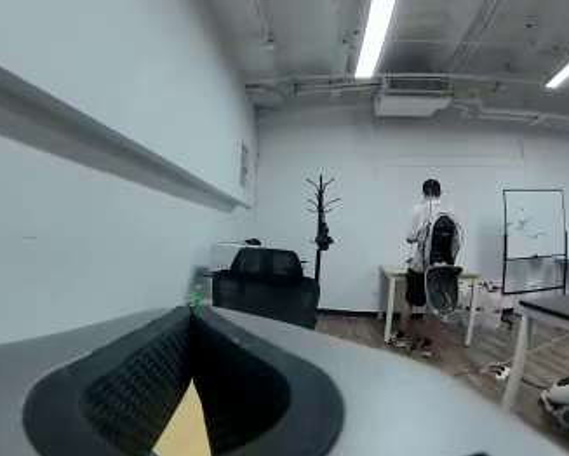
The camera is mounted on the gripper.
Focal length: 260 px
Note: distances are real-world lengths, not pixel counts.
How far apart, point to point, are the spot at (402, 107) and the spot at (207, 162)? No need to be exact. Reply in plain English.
Straight-line distance, the spot at (402, 107) to the spot at (207, 162): 3.0 m.
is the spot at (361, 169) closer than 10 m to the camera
Yep
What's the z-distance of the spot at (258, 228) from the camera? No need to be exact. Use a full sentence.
The spot at (258, 228) sits 4.2 m from the camera.
